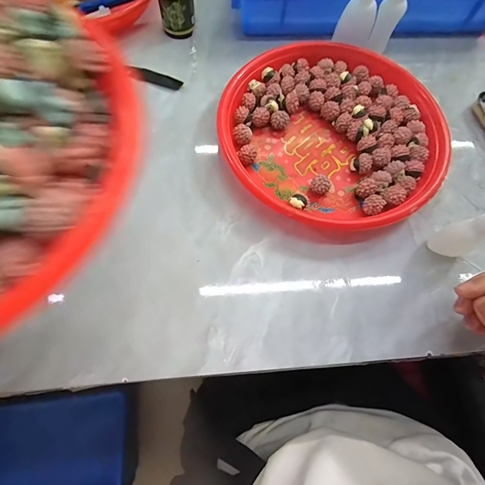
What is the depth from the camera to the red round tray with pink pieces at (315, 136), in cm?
31.9
